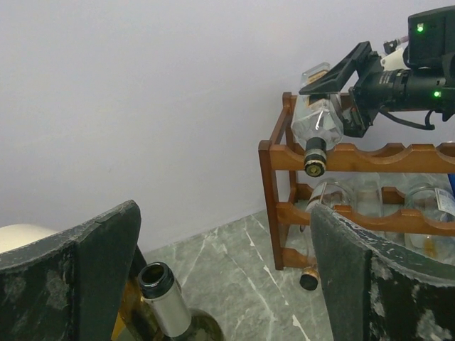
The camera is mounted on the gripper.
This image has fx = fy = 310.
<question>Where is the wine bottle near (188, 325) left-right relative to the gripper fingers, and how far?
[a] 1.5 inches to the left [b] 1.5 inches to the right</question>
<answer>a</answer>
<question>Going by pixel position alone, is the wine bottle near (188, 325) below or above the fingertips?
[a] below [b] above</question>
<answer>a</answer>
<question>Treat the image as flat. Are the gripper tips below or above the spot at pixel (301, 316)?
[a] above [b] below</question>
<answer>a</answer>
